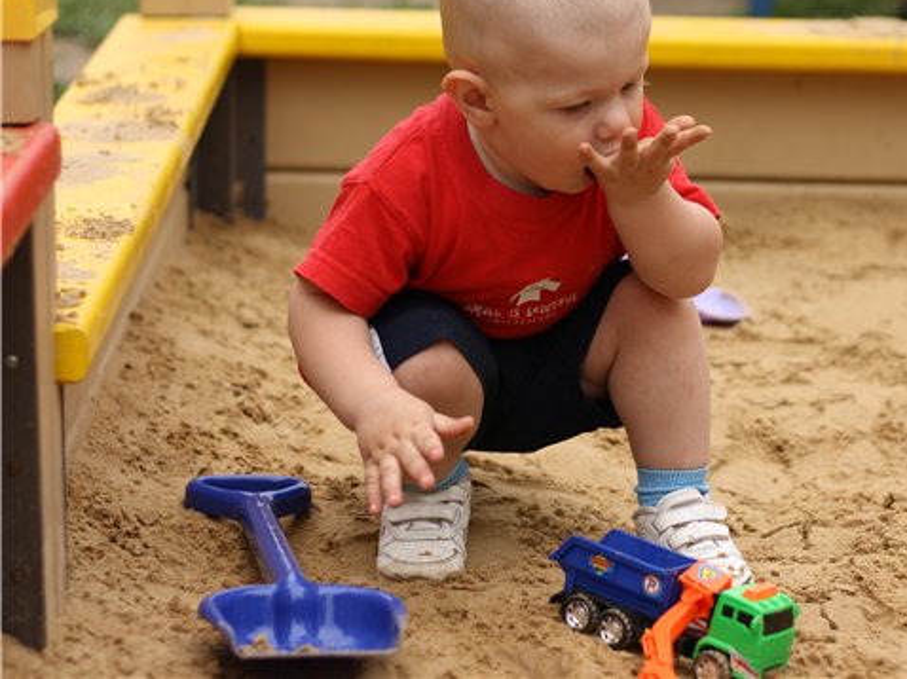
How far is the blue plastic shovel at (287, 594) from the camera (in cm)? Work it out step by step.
Endpoints: (199, 607), (405, 608)
True size: about 13.0 cm
Size in pixels = sqrt((405 - 199)^2 + (608 - 607)^2) = 206 px
Focal length: about 5150 px
Distance from the camera = focal length * true size / size in pixels = 5150 * 13.0 / 206 = 325.0 cm
